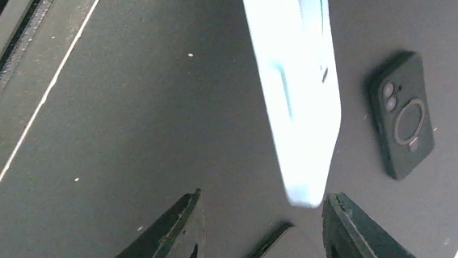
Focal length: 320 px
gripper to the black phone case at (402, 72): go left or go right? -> Right
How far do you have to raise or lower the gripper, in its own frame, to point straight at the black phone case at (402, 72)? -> 4.6cm down
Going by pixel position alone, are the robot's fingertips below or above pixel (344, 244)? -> Above
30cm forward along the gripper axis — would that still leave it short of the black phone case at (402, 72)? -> No
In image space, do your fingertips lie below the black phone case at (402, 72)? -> Yes
